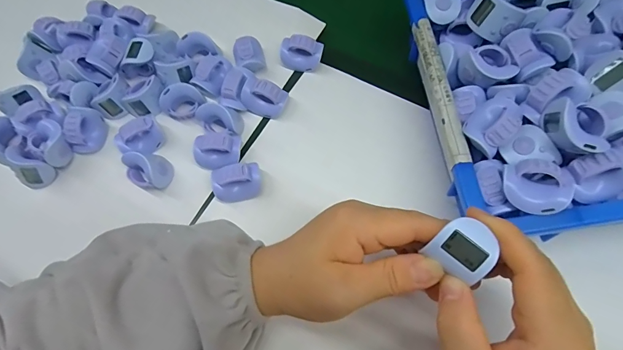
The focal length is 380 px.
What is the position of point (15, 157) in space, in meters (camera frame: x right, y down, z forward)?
(-0.257, -0.015, 0.327)

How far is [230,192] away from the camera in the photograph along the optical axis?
317mm

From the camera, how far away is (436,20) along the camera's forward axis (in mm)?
331

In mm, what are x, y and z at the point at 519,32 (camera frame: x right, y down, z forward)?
(163, -112, 295)

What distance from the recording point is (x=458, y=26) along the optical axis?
1.082 ft

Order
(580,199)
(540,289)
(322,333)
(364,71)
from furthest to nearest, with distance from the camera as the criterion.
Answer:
(364,71)
(322,333)
(580,199)
(540,289)

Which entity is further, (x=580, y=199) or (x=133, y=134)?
(x=133, y=134)

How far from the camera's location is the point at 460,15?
1.073ft

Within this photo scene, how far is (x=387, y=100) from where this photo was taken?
0.404 metres

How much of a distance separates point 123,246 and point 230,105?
0.156 m

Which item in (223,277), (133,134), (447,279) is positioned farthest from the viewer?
(133,134)

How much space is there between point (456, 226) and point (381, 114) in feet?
0.761

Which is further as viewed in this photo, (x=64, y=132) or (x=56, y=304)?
(x=64, y=132)

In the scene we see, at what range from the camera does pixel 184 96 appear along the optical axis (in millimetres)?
357

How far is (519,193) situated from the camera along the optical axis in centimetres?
24.1

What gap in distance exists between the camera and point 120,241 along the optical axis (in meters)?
0.273

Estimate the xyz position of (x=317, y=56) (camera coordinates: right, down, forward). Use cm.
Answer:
(0.6, -11.6, 36.9)

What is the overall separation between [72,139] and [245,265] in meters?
0.221

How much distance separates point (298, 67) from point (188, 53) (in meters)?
0.114

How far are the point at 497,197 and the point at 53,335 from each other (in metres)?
0.292

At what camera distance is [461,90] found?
0.969ft

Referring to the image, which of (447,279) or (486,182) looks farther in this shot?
(486,182)

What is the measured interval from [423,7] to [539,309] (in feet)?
0.867
